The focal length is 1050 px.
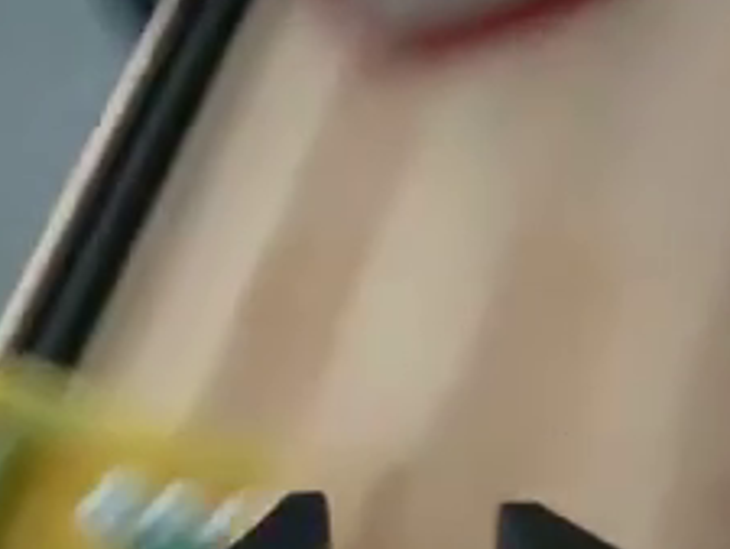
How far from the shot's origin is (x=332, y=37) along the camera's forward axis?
437 millimetres

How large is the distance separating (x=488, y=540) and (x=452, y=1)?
201 mm

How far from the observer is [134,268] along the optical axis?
40.8 centimetres

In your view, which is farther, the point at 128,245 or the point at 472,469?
the point at 128,245

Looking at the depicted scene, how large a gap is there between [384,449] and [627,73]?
6.51 inches

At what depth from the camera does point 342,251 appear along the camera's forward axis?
39.0 centimetres

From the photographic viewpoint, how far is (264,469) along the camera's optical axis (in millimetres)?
356

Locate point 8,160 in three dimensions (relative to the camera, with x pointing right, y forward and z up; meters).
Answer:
(-0.542, 1.584, 0.170)

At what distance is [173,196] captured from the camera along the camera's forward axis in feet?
1.38

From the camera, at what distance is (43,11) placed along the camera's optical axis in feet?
5.61

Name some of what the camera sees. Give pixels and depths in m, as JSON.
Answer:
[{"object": "yellow tray", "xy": [1, 511], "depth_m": 0.361}]

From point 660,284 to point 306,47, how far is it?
0.576 ft

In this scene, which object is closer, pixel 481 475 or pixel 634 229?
pixel 481 475

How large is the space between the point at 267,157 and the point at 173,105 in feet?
0.15

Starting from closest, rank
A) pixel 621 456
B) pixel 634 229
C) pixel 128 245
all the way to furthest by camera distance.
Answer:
pixel 621 456 → pixel 634 229 → pixel 128 245

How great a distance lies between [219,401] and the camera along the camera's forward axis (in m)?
0.37

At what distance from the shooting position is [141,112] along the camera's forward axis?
42.0 centimetres

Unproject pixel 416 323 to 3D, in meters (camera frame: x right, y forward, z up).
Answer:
(0.018, 0.370, -0.018)
